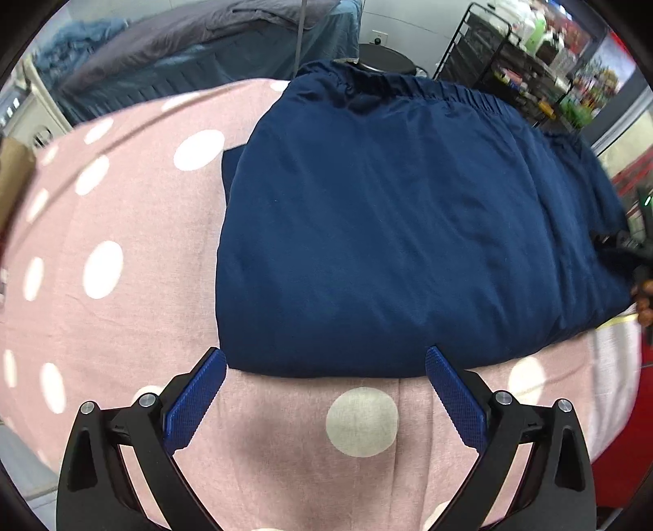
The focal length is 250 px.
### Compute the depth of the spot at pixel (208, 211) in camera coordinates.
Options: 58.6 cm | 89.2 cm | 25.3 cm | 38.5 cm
25.3 cm

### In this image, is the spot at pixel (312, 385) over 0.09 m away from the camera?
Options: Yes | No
Yes

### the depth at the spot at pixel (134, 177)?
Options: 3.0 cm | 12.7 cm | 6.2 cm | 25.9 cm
25.9 cm

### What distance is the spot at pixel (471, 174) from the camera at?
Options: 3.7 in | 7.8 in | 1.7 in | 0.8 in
7.8 in

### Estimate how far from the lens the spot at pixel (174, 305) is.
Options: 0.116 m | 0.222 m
0.222 m

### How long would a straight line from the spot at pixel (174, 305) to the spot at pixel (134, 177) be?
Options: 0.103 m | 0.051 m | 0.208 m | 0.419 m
0.208 m

